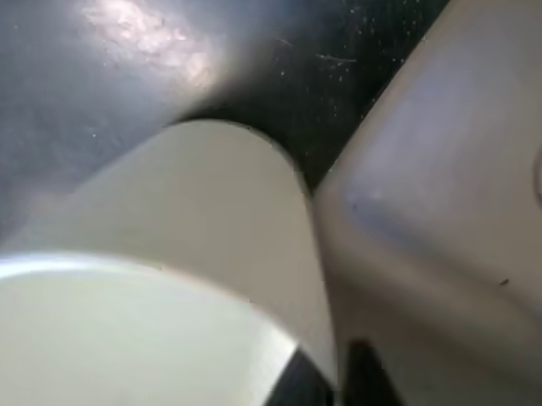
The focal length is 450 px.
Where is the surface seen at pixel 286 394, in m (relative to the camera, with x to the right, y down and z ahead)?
(0.003, 0.031, 0.074)

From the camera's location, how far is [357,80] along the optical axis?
132mm

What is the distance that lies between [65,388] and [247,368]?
0.04m

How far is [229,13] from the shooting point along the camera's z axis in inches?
5.09

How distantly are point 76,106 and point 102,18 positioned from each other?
0.03m

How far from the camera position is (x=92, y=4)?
13.5 cm

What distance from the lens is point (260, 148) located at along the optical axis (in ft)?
0.45

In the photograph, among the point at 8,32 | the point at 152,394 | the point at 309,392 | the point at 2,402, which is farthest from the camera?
the point at 8,32

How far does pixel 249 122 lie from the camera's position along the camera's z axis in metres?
0.14

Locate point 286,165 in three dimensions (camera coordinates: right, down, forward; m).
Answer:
(0.005, -0.012, 0.139)

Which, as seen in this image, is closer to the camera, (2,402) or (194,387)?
(2,402)

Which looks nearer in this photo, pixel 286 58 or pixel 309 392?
pixel 309 392

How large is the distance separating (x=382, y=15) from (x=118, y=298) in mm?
105

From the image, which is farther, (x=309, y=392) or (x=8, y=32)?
(x=8, y=32)

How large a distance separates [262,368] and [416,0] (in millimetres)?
110

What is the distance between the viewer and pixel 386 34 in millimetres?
124

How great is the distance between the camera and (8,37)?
0.14 m

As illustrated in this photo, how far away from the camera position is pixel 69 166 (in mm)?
162

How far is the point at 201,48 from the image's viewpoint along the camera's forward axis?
0.14 m

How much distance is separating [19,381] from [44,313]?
0.01 metres

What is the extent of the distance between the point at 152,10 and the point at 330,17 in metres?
0.05

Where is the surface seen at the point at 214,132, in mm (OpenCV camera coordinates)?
(-16, -21, 134)

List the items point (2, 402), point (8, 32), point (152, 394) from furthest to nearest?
point (8, 32), point (152, 394), point (2, 402)
